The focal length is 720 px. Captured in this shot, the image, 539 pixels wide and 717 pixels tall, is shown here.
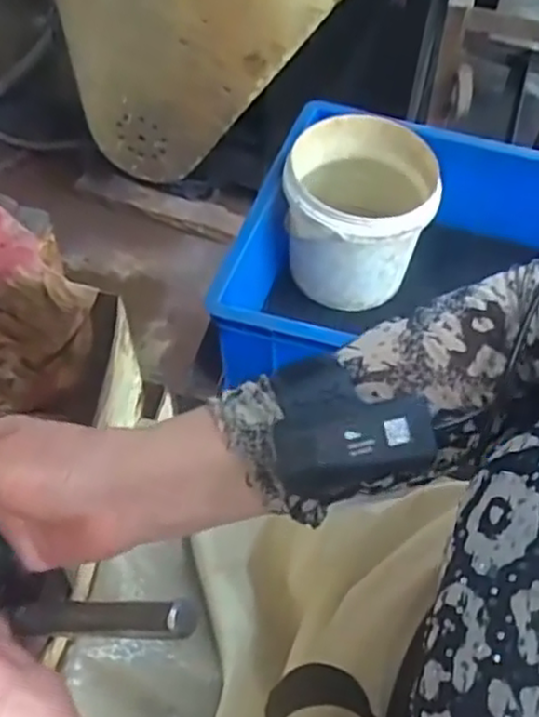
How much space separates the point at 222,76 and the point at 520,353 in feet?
3.926

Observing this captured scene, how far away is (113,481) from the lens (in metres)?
0.332

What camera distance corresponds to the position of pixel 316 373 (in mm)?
348

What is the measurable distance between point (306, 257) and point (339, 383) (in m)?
0.443

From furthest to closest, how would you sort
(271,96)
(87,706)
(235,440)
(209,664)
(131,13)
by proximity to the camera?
(271,96) > (131,13) > (209,664) > (87,706) > (235,440)

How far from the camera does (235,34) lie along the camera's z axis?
4.395 ft

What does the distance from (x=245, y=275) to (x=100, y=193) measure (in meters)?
1.213

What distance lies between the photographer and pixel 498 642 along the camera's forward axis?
0.682 feet

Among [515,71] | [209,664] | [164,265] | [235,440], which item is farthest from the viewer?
[515,71]

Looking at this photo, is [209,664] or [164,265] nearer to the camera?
[209,664]

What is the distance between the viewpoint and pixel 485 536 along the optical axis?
23.3cm

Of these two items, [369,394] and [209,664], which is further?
[209,664]

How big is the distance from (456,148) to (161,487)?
62.5 cm

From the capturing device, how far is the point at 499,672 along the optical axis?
0.203 metres

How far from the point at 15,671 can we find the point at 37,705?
0.018 metres

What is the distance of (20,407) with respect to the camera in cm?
65.3

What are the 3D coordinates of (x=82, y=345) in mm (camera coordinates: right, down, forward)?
(-148, -10, 582)

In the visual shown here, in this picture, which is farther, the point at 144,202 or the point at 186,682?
the point at 144,202

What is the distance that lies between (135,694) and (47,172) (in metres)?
1.629

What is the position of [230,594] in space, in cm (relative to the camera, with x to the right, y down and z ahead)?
(-3.3, 20.3, 60.9)

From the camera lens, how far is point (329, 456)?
298 millimetres

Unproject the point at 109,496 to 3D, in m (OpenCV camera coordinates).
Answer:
(-0.073, 0.064, 0.332)

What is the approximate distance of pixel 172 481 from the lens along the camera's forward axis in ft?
1.100
